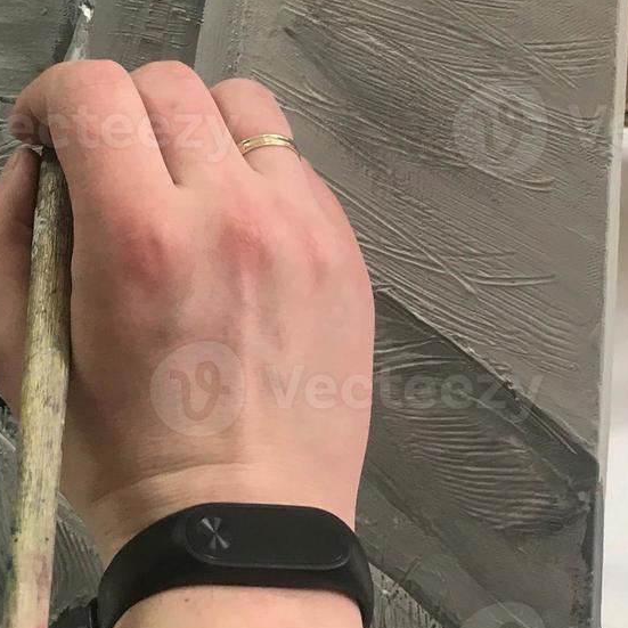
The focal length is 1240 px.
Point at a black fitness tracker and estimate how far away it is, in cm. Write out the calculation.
Location: (235, 556)
Edges: (102, 577), (360, 547)
Size in pixels = √((360 − 102)² + (577 − 547)²) = 260 px
Real size ≈ 6.0 cm
Depth = focal length × real size / size in pixels = 1240 × 6.0 / 260 = 28.6 cm
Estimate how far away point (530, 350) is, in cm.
36.3
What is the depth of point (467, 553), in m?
0.369
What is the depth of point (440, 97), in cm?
36.9
